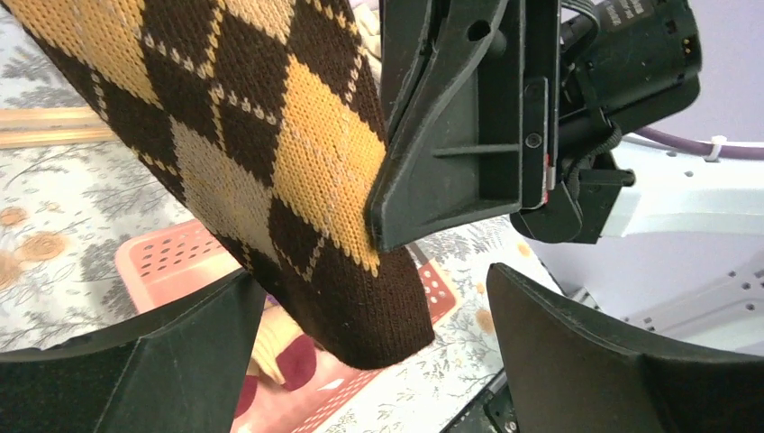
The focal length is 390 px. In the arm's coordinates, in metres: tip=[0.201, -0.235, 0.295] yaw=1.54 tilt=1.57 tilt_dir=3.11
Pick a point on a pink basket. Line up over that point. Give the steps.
Pink basket: pixel (173, 261)
Going straight down, the gripper lands at: (378, 269)
Error right in the picture: about -0.084 m
Error up in the picture: about 0.124 m
Picture right, in the arm's axes = (cos(yaw), sin(yaw)) = (cos(1.54), sin(1.54)) = (0.031, 1.000)
Picture up, in the arm's axes = (-sin(yaw), cos(yaw)) = (-1.000, 0.031)
Move = error right * picture right + error up * picture up = -0.084 * (0.031, 1.000) + 0.124 * (-1.000, 0.031) = (-0.127, -0.080) m
Target = tip + move = (0.201, -0.235) + (-0.127, -0.080) = (0.074, -0.315) m
Length of the move = sqrt((-0.127)^2 + (-0.080)^2) = 0.150 m
Lined up before the move (within 0.02 m)? 0.150 >= 0.02, so no
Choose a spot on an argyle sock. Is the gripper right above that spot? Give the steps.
Argyle sock: pixel (226, 83)
Going straight down, the gripper lands at: (378, 269)
Error right in the picture: about -0.068 m
Error up in the picture: about -0.007 m (as if seen from straight overhead; perspective puts the point's pixel above the landing spot)
Picture right, in the arm's axes = (cos(yaw), sin(yaw)) = (cos(1.54), sin(1.54)) = (0.031, 1.000)
Picture up, in the arm's axes = (-sin(yaw), cos(yaw)) = (-1.000, 0.031)
Move = error right * picture right + error up * picture up = -0.068 * (0.031, 1.000) + (-0.007) * (-1.000, 0.031) = (0.005, -0.068) m
Target = tip + move = (0.201, -0.235) + (0.005, -0.068) = (0.206, -0.303) m
Length of the move = sqrt(0.005^2 + (-0.068)^2) = 0.068 m
Lined up (within 0.02 m)? 0.068 >= 0.02, so no
